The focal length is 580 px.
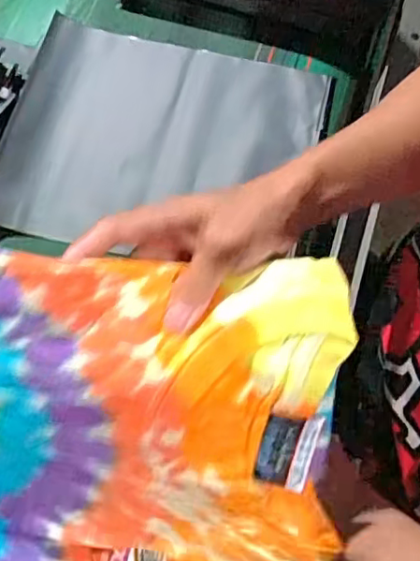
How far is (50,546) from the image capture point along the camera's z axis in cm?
46.7

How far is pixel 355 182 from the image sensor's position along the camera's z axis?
0.397 m

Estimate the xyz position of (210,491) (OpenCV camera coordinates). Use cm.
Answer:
(0.2, 13.0, 40.8)

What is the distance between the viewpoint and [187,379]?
36.3 centimetres

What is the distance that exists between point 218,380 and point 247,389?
0.019 metres

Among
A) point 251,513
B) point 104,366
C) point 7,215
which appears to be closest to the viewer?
point 104,366

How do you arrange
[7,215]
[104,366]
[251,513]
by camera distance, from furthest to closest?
[7,215], [251,513], [104,366]

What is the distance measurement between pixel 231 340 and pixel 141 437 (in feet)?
0.282

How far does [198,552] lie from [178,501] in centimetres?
4.6

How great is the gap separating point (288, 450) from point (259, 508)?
0.051 meters

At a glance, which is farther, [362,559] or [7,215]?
[7,215]

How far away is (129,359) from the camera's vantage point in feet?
1.170

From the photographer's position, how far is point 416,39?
680 millimetres

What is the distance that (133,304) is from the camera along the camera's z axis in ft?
1.186

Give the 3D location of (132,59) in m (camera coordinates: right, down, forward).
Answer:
(-0.095, -0.265, 0.676)

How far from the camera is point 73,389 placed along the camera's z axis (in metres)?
0.368

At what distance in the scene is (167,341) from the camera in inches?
14.51

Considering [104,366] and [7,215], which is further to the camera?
[7,215]

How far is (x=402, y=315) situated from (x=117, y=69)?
0.432m

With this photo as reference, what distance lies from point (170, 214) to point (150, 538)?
0.226 meters

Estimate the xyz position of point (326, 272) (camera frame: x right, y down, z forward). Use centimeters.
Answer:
(7.2, -0.6, 36.1)

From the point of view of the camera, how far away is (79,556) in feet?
1.538

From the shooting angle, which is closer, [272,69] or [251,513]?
[251,513]
